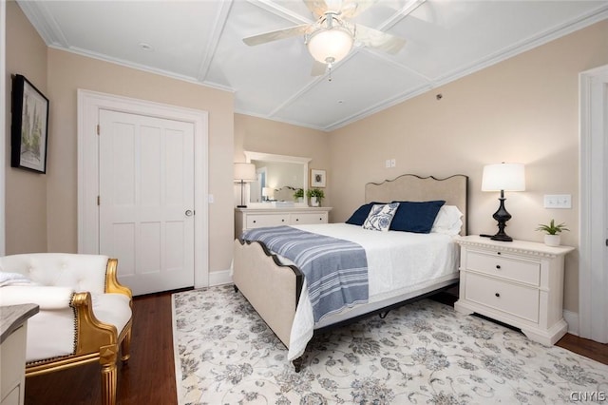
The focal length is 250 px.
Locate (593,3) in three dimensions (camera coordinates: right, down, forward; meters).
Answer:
(2.11, -1.45, 1.80)

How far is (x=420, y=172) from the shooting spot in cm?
324

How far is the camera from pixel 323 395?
138cm

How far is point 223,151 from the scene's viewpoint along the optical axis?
3.17m

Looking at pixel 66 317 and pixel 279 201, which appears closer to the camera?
pixel 66 317

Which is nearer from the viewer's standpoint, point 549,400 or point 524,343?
point 549,400

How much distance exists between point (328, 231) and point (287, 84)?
1.87m

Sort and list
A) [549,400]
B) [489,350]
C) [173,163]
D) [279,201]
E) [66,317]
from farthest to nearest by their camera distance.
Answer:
[279,201] → [173,163] → [489,350] → [549,400] → [66,317]

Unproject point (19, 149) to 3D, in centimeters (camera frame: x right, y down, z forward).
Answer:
(-207, -38, 179)

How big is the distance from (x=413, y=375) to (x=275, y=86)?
315cm

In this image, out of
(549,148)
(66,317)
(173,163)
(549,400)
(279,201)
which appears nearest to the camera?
(66,317)

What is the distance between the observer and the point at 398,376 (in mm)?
1526

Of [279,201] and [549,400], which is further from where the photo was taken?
[279,201]

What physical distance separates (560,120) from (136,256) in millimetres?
4302

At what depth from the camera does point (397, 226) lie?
2.83m

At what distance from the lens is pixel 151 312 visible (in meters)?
2.39

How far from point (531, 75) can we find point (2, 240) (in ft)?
14.1

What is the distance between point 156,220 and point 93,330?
1.85m

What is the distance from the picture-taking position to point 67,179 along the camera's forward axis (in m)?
2.38

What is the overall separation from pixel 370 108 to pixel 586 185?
8.56 ft

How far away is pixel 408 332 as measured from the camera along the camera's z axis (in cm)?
205

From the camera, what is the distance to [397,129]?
352cm

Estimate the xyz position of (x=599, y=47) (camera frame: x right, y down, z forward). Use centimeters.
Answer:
(229, -120, 191)
